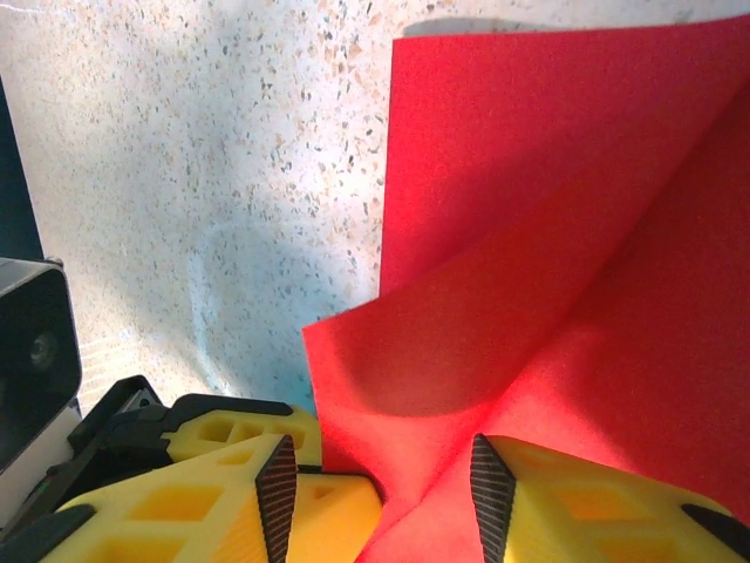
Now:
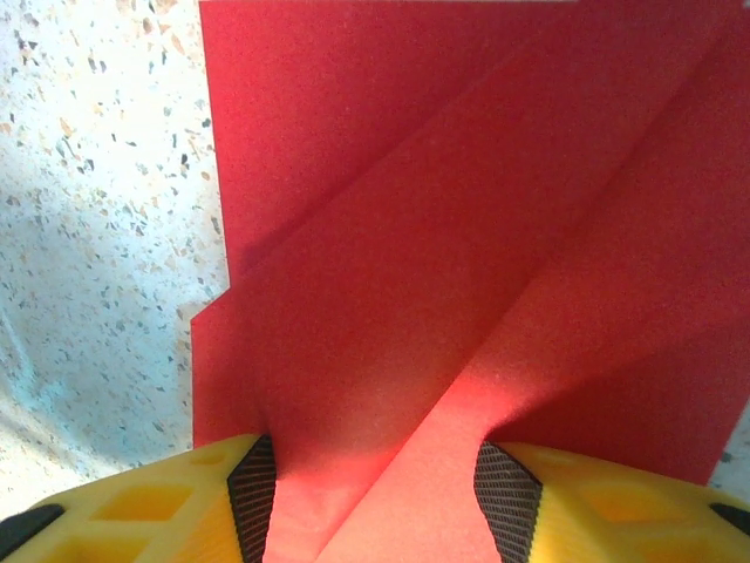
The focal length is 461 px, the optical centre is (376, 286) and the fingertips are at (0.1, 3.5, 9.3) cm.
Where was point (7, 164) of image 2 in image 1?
[238, 168]
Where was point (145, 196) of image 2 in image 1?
[321, 187]
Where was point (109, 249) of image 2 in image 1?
[290, 228]
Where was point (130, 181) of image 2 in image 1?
[313, 176]
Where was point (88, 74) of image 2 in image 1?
[299, 102]
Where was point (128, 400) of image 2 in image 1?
[283, 353]
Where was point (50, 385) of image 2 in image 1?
[232, 338]
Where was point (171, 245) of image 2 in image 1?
[333, 224]
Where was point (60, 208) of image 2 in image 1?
[264, 198]
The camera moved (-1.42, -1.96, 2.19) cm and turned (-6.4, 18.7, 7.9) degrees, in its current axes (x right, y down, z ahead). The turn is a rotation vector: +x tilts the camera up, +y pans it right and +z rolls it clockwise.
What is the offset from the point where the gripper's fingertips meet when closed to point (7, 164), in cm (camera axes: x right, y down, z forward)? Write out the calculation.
Match in image 1: (238, 168)
Lens distortion: small
Without the rotation = (238, 168) rotated by (6.4, -18.7, -7.9) degrees = (15, 120)
Shift in y = 120 − 164 = -44 px
Pixels from centre = 120 − 286 = -166 px
Depth = (focal length × move down − pixels from centre × move ahead) ÷ shift = (461 × (-1.96) − (-166) × 2.19) ÷ (-44) = (-903.56 − (-363.54)) ÷ (-44) = -540.02 ÷ (-44) = 12.3 cm
Right of the camera ≈ -10.0 cm
Down from the camera ≈ -3.3 cm
Offset = (right, down, depth) − fingertips = (-10.0, -3.3, 12.3) − (0.1, 3.5, 9.3) = (-10.1, -6.8, 3.0) cm
Between the fingers? no
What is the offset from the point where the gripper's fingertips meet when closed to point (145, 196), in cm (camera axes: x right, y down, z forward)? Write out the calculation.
Match in image 1: (321, 187)
Lens distortion: small
Without the rotation = (321, 187) rotated by (6.4, -18.7, -7.9) degrees = (132, 139)
Shift in y = 139 − 196 = -57 px
Pixels from centre = 139 − 286 = -147 px
Depth = (focal length × move down − pixels from centre × move ahead) ÷ shift = (461 × (-1.96) − (-147) × 2.19) ÷ (-57) = (-903.56 − (-321.93)) ÷ (-57) = -581.63 ÷ (-57) = 10.2 cm
Right of the camera = (x − centre x) × depth ÷ focal length = (145 − 376) × 10.2 ÷ 461 = -5.1 cm
Down from the camera = (y − centre y) × depth ÷ focal length = (196 − 286) × 10.2 ÷ 461 = -2.0 cm
Offset = (right, down, depth) − fingertips = (-5.1, -2.0, 10.2) − (0.1, 3.5, 9.3) = (-5.2, -5.5, 0.9) cm
Between the fingers? no
